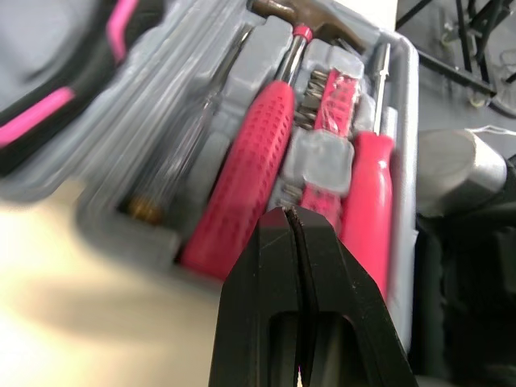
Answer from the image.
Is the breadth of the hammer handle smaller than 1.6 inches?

yep

